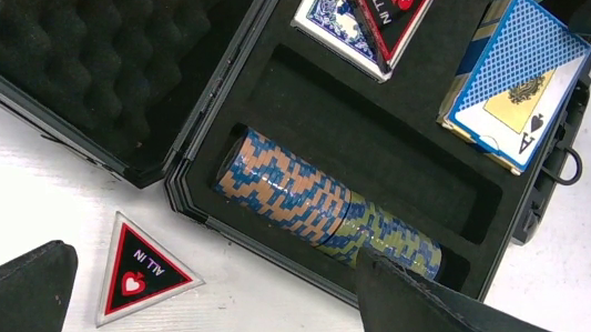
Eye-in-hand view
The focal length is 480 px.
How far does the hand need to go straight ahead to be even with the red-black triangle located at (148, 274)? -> 2.8 inches in the pointing direction.
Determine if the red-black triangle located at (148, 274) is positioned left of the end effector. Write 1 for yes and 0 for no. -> 1
